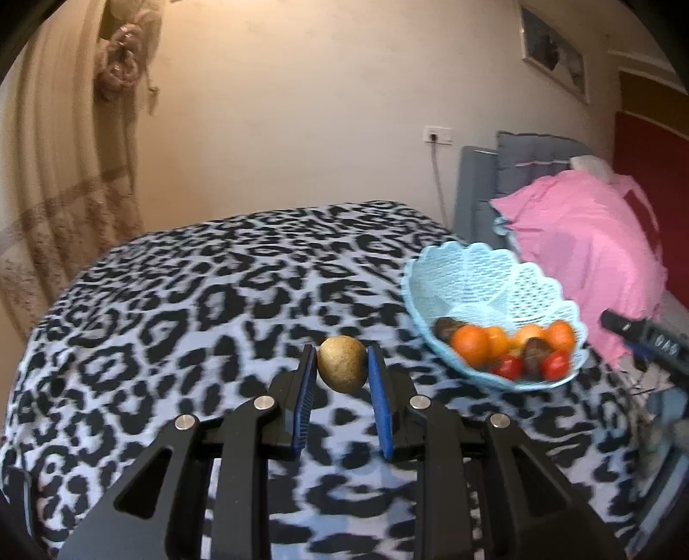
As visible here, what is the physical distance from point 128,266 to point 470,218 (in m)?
1.478

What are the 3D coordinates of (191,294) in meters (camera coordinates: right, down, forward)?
(-0.190, 0.013, 0.299)

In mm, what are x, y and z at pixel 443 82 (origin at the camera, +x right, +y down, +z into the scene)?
(538, -1061, 1018)

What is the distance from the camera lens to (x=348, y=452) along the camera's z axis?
0.542 ft

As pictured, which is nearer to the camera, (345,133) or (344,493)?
(344,493)

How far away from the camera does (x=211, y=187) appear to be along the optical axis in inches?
41.45

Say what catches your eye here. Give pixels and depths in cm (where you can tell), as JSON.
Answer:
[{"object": "leopard-print cover", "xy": [193, 310], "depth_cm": 28.0}, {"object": "light-blue mesh basket", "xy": [469, 275]}, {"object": "brown-yellow round fruit", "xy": [342, 364], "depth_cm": 11.2}]

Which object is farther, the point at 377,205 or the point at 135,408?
the point at 377,205

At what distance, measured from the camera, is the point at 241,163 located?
3.412 feet

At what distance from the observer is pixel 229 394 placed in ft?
0.660

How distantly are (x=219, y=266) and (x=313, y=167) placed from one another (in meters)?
0.932

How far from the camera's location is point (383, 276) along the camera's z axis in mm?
352

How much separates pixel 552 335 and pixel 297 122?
1.185 meters

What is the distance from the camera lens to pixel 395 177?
125.0cm

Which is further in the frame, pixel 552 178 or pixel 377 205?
pixel 552 178

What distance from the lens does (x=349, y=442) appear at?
173 millimetres

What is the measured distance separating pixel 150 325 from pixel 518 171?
158.3 cm

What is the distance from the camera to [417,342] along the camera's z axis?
0.257 metres
